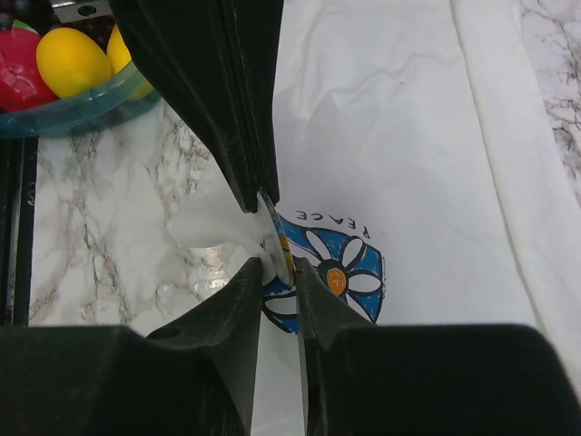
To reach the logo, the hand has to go right.
